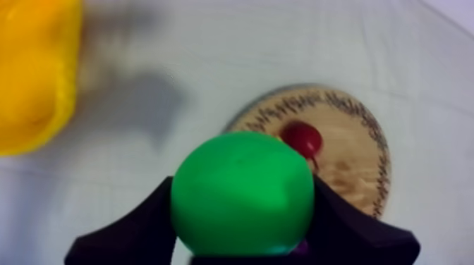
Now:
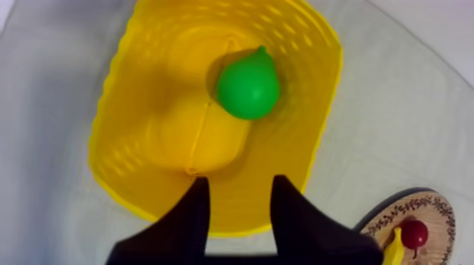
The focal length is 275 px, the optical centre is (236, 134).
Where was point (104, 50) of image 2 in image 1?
out of view
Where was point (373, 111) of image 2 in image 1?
[202, 18]
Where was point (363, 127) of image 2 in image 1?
[193, 37]
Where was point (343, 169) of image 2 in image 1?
[179, 84]
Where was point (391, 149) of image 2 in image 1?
[239, 51]
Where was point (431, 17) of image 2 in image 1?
out of view
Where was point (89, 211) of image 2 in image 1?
out of view
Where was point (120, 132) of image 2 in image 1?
out of view
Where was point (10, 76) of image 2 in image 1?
out of view
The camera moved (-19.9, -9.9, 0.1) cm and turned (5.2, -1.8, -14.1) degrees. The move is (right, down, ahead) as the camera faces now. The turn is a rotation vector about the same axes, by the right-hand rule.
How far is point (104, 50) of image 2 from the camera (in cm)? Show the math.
In image 1: out of view, so can't triangulate
Depth by eye: about 30.3 cm
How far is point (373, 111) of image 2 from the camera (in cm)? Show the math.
In image 1: (202, 18)
Lens distortion: too large to triangulate
Depth by eye: about 36.4 cm
